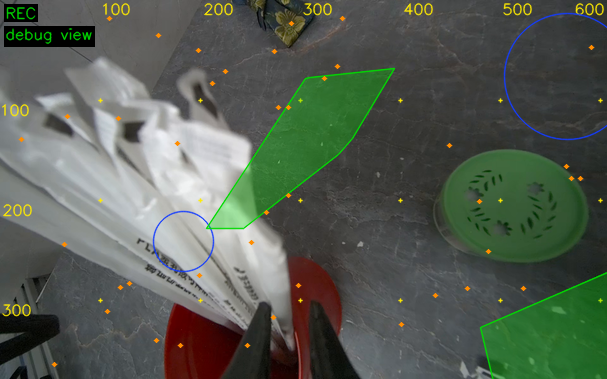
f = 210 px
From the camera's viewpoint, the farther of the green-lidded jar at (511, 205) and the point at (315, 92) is the point at (315, 92).
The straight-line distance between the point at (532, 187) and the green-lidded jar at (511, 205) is fifteen millimetres.
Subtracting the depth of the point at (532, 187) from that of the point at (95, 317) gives two hundred eight millimetres.
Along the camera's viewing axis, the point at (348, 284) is two hundred five millimetres out.
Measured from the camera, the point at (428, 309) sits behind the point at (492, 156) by thirty-four millimetres.
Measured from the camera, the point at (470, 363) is one hundred sixty millimetres away.
